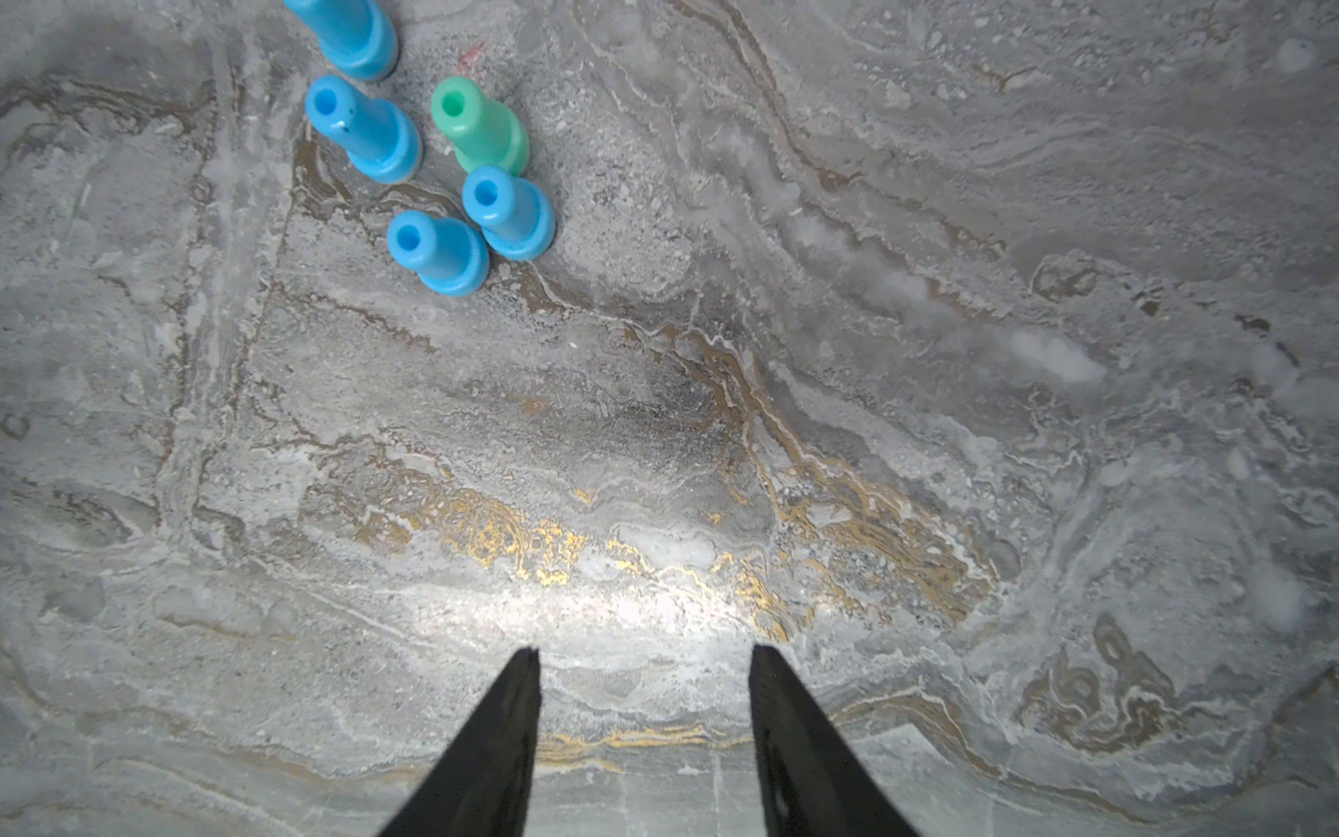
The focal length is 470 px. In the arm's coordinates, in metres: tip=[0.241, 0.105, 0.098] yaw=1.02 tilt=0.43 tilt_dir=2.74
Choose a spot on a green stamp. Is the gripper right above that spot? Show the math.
Green stamp: pixel (479, 122)
Spot straight below the gripper: (668, 537)
Gap right in the image ≈ -0.059 m
Gap up in the image ≈ 0.133 m
Image right, in the arm's axes = (cos(yaw), sin(yaw)) = (cos(1.02), sin(1.02)) = (0.523, 0.852)
Image up, in the arm's axes = (-sin(yaw), cos(yaw)) = (-0.852, 0.523)
Move = gap right × image right + gap up × image up = -0.059 × (0.523, 0.852) + 0.133 × (-0.852, 0.523) = (-0.144, 0.019) m
New position = tip + move = (0.241, 0.105) + (-0.144, 0.019) = (0.097, 0.124) m
Distance to move = √((-0.144)² + 0.019²) = 0.145 m
Lined up (within 0.02 m)? 0.145 ≥ 0.02, so no
